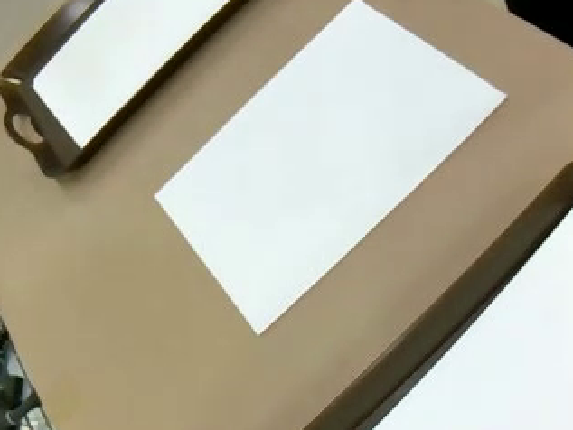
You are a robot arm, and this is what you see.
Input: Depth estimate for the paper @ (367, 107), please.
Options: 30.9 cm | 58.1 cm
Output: 58.1 cm
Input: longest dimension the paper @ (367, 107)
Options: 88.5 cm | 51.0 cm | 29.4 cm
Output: 29.4 cm
